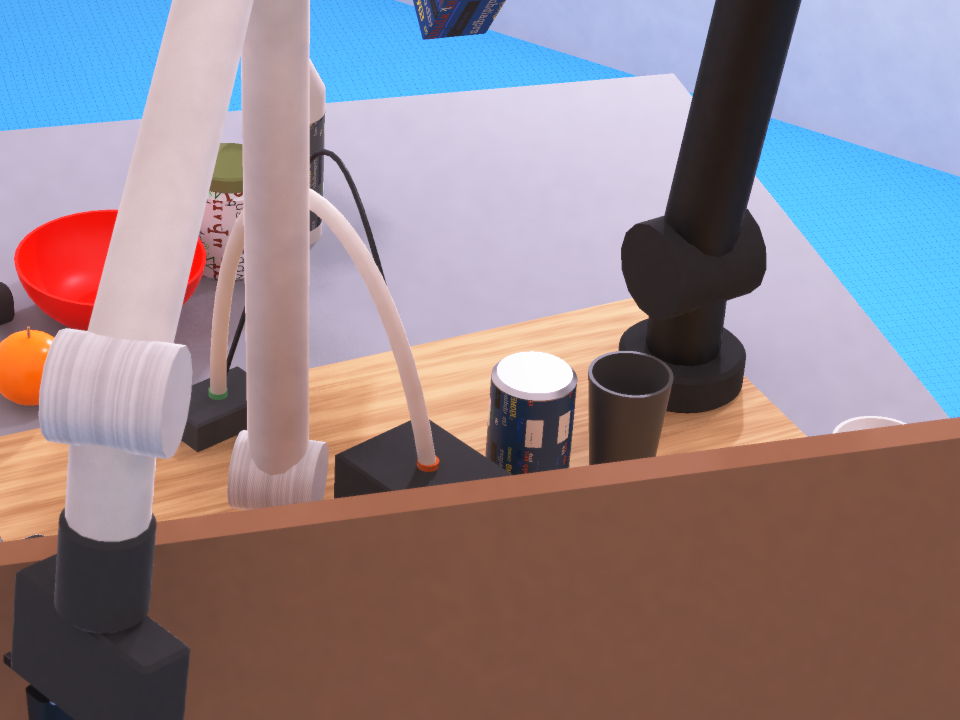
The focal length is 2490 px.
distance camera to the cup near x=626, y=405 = 190 centimetres.
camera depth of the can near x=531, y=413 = 188 centimetres.
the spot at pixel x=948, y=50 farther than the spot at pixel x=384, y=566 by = 287 centimetres.
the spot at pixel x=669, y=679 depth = 147 centimetres.
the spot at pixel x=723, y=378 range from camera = 207 centimetres.
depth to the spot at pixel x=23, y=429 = 201 centimetres.
